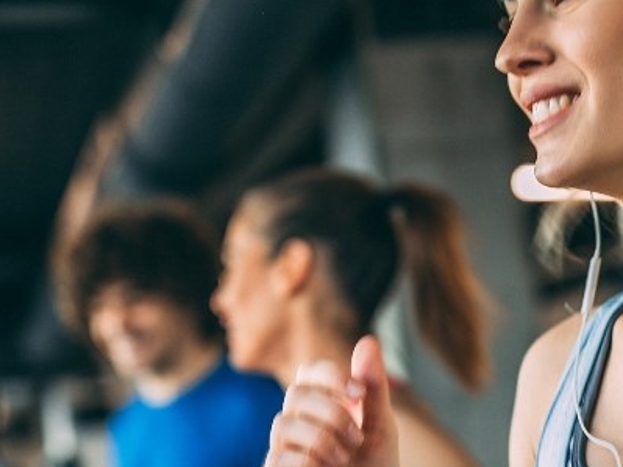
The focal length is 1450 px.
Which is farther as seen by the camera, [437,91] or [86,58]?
[86,58]

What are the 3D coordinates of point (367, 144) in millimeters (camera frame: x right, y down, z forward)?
(221, -347, 5680)

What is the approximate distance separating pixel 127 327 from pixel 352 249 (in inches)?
32.2

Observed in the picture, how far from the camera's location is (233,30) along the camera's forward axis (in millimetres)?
4940

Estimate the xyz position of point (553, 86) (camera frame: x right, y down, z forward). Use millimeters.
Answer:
(173, -106, 1029)

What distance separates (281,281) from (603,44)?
1.18m

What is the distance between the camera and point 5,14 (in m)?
6.26

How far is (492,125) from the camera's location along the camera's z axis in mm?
5682

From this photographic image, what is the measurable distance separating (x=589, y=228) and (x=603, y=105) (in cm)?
66

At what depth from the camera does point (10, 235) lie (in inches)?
506

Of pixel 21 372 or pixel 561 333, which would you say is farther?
pixel 21 372

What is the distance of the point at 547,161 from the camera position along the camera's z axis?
1.04 meters

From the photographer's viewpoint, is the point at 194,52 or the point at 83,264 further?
the point at 194,52

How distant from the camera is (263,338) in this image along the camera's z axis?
7.16ft

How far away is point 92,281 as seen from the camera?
2932mm

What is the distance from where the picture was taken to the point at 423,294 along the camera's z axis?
224 cm

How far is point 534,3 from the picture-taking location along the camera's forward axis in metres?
1.05

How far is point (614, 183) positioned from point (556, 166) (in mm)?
48

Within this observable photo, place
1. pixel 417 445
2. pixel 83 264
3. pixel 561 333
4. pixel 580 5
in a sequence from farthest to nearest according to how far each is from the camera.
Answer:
1. pixel 83 264
2. pixel 417 445
3. pixel 561 333
4. pixel 580 5

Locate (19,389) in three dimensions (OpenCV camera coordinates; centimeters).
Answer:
(-412, 225, 2171)

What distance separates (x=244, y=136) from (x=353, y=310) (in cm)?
523

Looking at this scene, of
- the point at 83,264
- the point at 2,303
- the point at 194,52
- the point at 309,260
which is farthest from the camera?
the point at 2,303

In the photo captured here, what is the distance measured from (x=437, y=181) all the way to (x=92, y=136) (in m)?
4.52
